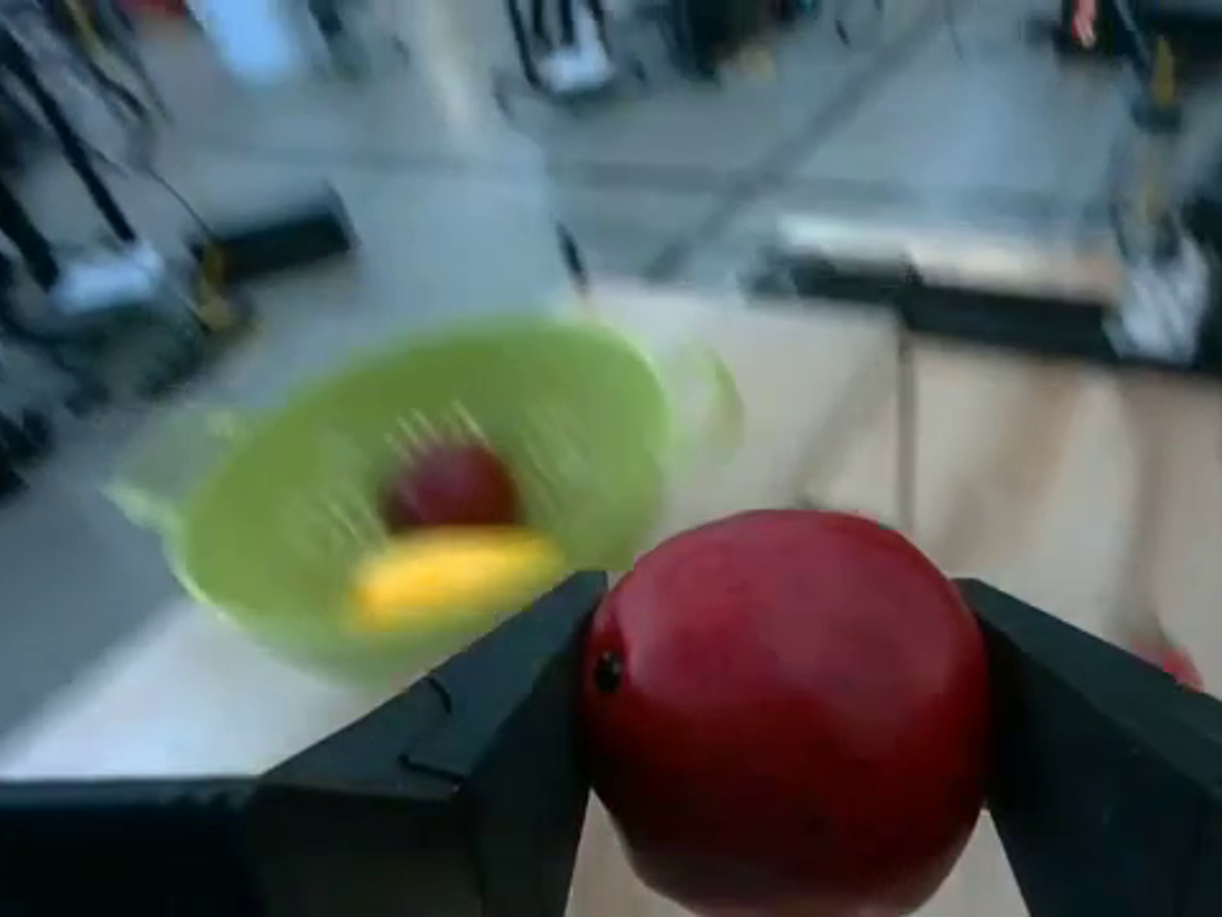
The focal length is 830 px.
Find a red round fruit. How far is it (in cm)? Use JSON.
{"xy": [787, 666], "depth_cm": 7.7}
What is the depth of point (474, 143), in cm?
393.4
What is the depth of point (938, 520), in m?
0.501
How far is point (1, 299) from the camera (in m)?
2.800
